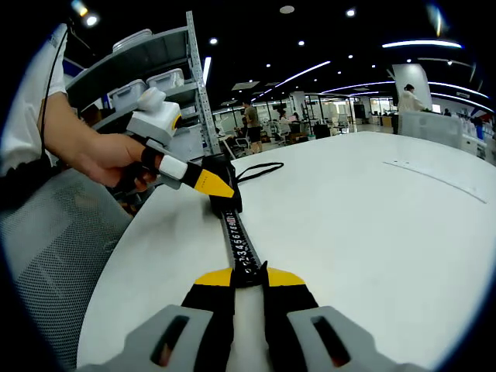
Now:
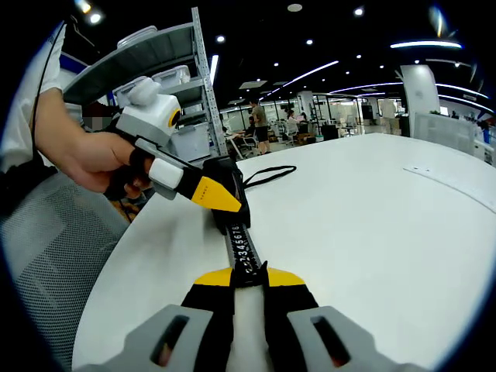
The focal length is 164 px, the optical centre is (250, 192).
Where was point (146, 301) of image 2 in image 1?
[154, 274]
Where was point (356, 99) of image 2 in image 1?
[348, 98]
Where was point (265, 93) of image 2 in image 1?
[257, 94]
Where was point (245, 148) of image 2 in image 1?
[237, 149]
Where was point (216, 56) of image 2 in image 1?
[209, 58]
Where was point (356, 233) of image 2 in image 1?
[331, 212]
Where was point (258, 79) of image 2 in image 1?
[250, 80]
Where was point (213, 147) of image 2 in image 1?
[206, 148]
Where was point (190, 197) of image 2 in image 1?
[193, 185]
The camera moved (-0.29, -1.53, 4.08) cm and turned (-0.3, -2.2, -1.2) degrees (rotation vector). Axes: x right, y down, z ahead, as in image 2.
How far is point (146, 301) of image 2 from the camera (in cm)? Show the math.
Match in image 1: (154, 274)
Lens distortion: too large to triangulate
Depth ≈ 10.4 cm
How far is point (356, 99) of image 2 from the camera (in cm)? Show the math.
Match in image 1: (348, 98)
Lens distortion: too large to triangulate
Depth ≈ 483.0 cm
